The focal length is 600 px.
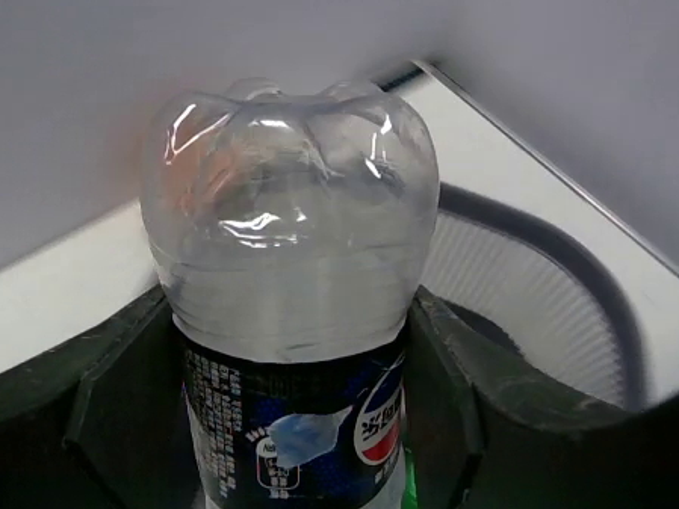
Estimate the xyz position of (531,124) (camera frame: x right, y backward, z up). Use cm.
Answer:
(27.0, -84.0, 18.4)

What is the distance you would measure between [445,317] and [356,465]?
46 mm

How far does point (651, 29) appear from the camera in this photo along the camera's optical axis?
2.143 feet

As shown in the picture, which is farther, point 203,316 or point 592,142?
point 592,142

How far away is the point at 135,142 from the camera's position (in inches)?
22.84

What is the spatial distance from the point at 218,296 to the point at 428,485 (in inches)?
2.20

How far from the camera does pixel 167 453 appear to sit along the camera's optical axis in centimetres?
12.5

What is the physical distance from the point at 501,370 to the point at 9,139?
0.505 m

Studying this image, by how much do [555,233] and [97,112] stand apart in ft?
1.320

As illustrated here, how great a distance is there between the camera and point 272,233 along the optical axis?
0.131 m

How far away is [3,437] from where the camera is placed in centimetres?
6.1

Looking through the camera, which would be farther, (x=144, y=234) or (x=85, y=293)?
(x=144, y=234)

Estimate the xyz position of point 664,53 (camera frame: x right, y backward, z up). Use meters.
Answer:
(0.359, -0.656, 0.222)

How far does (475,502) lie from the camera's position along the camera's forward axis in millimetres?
79

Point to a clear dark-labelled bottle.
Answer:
[291, 314]

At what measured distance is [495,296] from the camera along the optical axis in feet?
1.270

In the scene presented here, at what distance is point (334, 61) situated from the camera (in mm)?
706

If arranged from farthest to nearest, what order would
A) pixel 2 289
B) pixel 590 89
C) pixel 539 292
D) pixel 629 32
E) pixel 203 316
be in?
pixel 590 89, pixel 629 32, pixel 2 289, pixel 539 292, pixel 203 316
